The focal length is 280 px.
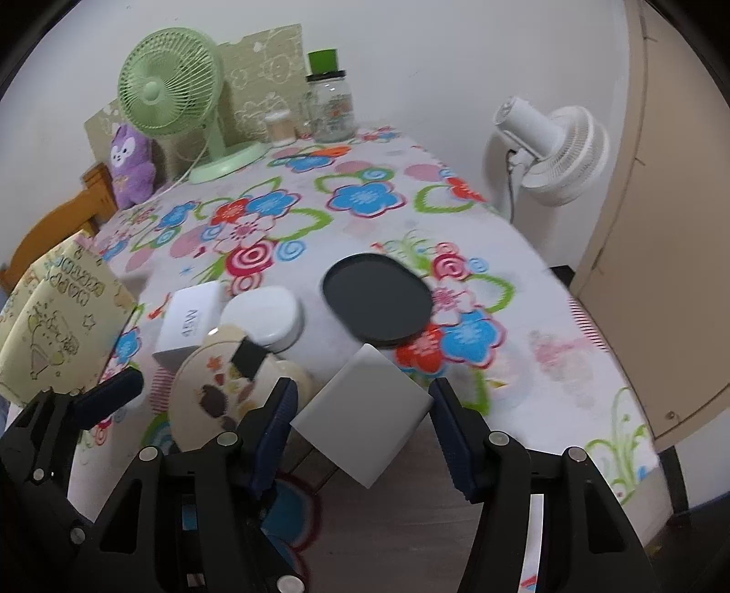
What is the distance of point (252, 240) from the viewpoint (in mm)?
251

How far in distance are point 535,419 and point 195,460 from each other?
5.98 inches

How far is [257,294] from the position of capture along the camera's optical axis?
0.566 feet

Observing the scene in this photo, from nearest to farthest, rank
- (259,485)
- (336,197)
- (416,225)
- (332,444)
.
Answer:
1. (259,485)
2. (332,444)
3. (416,225)
4. (336,197)

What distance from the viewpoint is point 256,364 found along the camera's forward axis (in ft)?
0.44

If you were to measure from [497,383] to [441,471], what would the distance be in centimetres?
5.7

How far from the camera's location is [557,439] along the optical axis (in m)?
0.11

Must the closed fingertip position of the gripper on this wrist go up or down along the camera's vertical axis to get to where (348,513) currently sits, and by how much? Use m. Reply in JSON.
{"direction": "down", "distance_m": 0.054}

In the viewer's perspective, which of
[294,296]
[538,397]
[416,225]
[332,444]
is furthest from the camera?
[416,225]

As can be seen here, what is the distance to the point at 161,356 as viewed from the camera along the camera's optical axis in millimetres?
144

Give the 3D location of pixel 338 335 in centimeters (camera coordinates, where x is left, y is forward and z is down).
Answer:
(1.5, 16.9, 1.4)

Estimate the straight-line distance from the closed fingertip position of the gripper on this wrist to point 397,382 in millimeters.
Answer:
27

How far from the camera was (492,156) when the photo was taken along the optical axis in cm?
64.3

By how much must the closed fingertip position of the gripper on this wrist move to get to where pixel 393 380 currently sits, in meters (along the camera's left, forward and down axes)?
(-0.011, -0.022, -0.010)

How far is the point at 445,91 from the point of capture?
50.1cm

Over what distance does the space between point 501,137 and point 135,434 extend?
0.91 meters

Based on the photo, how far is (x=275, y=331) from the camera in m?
0.15

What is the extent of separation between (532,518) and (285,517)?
0.12 m

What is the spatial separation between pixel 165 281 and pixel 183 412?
0.17 metres

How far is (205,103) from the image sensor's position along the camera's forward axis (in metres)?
0.30

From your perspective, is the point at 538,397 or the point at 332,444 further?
the point at 538,397

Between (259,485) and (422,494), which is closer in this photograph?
(259,485)

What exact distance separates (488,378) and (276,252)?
19.1 centimetres

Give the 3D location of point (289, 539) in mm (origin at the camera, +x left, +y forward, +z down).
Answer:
(34, 95, 104)

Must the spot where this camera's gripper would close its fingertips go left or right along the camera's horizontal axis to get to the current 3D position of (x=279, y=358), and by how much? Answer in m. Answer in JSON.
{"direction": "left", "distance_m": 0.051}

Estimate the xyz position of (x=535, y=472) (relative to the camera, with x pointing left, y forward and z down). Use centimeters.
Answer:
(-5.0, 6.0, 4.6)

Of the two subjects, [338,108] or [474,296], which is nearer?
[474,296]
